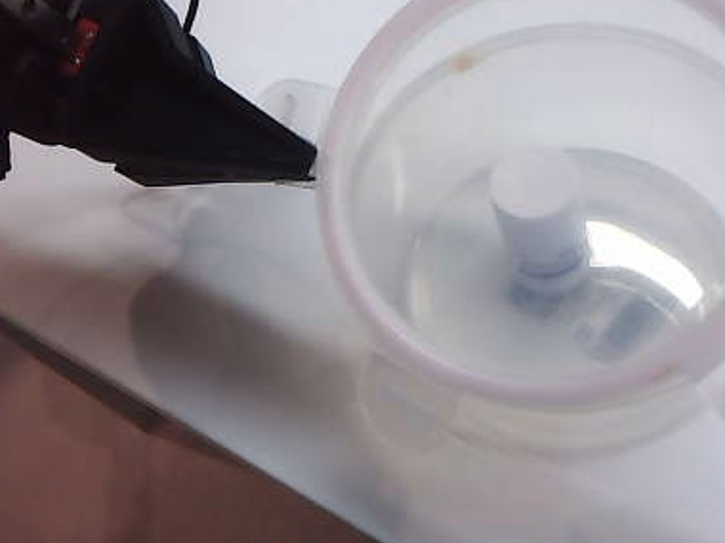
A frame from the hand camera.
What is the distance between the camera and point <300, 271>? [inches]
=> 16.0 in
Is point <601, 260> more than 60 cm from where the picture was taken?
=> no
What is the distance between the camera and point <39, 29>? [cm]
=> 27.6 cm
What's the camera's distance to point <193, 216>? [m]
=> 0.438 m
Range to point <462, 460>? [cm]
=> 34.5 cm
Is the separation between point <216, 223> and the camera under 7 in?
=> no
